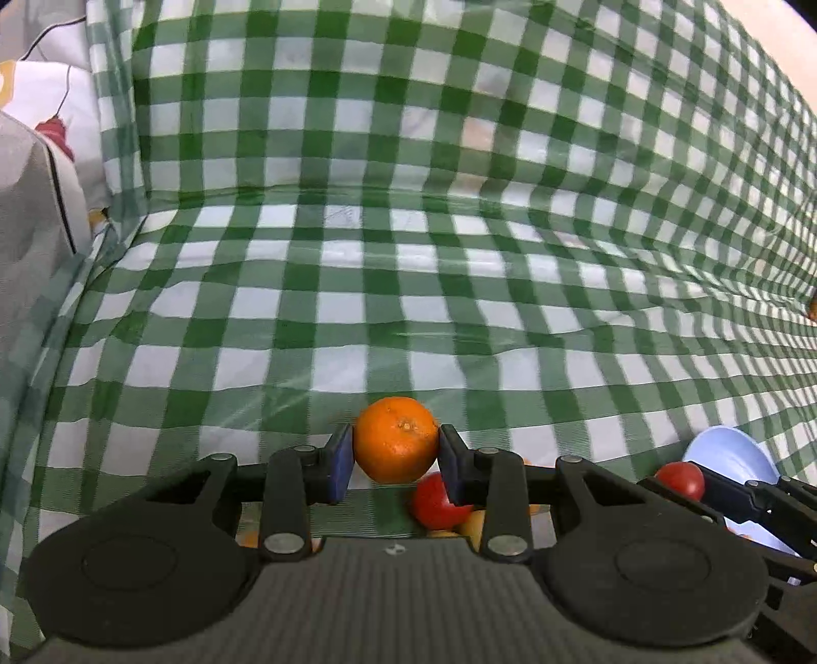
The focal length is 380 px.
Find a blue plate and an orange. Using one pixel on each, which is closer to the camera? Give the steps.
Blue plate: at (710, 446), depth ~ 22.2 cm
Orange: at (395, 432), depth ~ 13.7 cm
Compare the depths: 13.7 < 22.2
Closer: orange
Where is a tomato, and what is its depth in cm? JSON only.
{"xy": [432, 508], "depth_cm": 17.4}
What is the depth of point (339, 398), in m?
0.217
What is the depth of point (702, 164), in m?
0.341
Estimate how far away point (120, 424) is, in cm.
17.0
